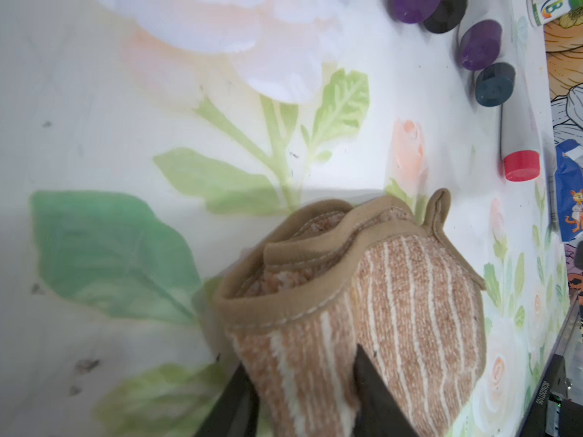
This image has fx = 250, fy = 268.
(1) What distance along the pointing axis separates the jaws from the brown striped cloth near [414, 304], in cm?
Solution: 3.3 cm
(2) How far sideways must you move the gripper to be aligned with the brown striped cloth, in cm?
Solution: right by 5.3 cm
